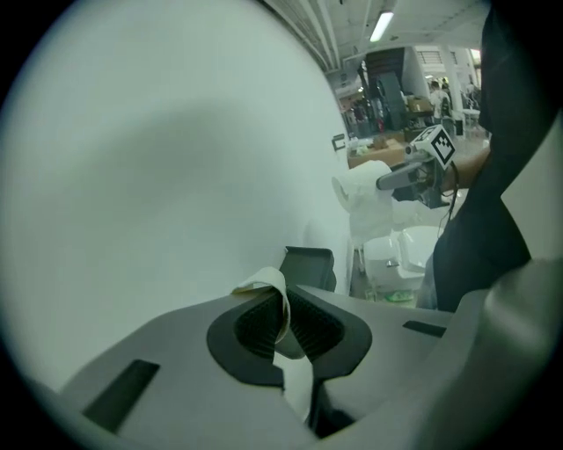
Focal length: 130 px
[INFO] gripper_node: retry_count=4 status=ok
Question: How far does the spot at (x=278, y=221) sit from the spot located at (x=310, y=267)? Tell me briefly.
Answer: Just about 11.0 cm.

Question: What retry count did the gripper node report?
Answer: The gripper node reported a retry count of 4.

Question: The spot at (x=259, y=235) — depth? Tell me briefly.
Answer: About 22.4 cm.

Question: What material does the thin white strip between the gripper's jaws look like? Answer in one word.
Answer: Paper

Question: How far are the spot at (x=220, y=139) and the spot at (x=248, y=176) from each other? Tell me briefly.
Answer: The distance is about 7.3 cm.

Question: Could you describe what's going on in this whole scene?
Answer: A gripper with dark jaws is pinching a thin white strip next to a plain white wall with a dark box-shaped fixture. To the right, a person in dark clothing is using a second gripper with a black-and-white marker cube on it, near a white roll and a white toilet. Behind them is a busy room with boxes, equipment and a bright ceiling light.

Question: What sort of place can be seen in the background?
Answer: A cluttered indoor workspace

